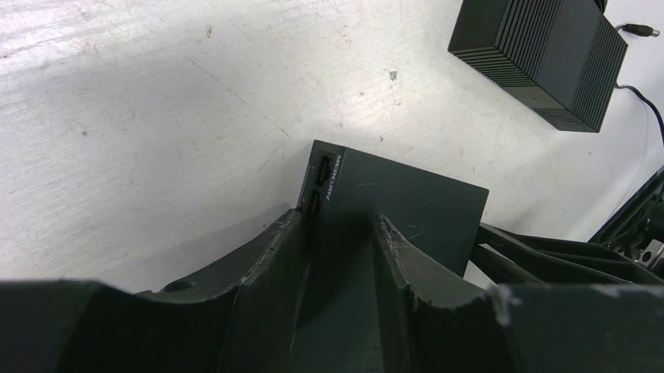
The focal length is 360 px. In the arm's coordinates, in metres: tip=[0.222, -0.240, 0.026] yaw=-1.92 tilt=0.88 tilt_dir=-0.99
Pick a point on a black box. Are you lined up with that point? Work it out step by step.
Black box: pixel (536, 37)
Spot straight below the gripper: (337, 219)
Offset right in the picture ≈ 0.117 m
Offset up in the picture ≈ 0.082 m
Picture right, in the arm's axes = (cos(yaw), sin(yaw)) = (cos(-1.92), sin(-1.92)) = (-0.342, -0.940)
Picture up, in the arm's axes = (-sin(yaw), cos(yaw)) = (0.940, -0.342)
Move = offset right × picture right + offset up × picture up = 0.117 × (-0.342, -0.940) + 0.082 × (0.940, -0.342) = (0.037, -0.138) m
Goal = tip + move = (0.222, -0.240) + (0.037, -0.138) = (0.259, -0.378) m
Distance to move = √(0.037² + (-0.138)²) = 0.143 m
Lined up (within 0.02 m)? 0.143 ≥ 0.02, so no
